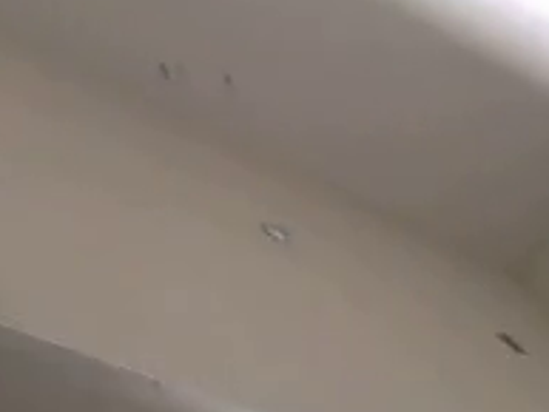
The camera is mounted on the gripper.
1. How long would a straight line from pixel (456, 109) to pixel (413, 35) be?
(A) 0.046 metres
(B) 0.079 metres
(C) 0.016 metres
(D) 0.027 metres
(D)
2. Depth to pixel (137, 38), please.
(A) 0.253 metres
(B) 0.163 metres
(A)
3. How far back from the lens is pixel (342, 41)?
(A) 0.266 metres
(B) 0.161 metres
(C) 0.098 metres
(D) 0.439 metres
(A)
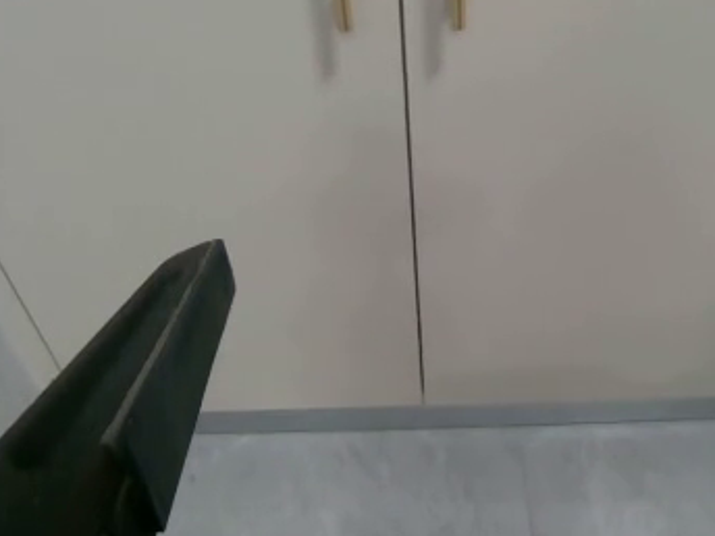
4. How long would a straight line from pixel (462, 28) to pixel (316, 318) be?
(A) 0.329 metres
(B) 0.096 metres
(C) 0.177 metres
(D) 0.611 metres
(A)
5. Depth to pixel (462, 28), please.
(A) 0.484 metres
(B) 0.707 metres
(A)
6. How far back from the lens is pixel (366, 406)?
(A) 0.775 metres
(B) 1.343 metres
(A)
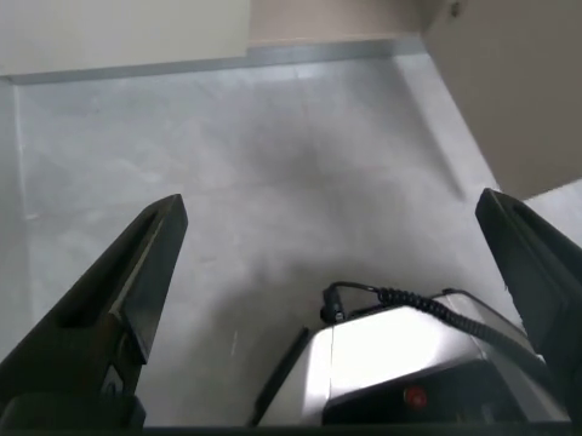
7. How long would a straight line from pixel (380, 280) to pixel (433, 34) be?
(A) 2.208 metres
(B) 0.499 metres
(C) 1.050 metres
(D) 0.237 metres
(B)
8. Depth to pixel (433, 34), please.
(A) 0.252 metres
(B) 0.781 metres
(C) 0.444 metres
(B)
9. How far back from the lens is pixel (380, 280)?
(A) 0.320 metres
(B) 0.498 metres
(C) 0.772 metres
(C)
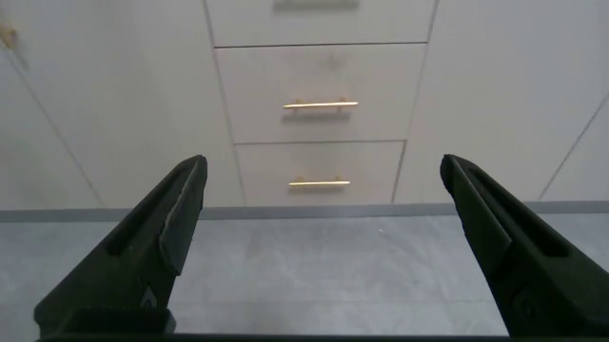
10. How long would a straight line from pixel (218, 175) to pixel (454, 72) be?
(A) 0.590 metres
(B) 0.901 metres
(A)
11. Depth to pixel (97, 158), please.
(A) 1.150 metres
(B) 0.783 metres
(B)
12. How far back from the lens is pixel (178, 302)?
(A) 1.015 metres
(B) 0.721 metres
(B)
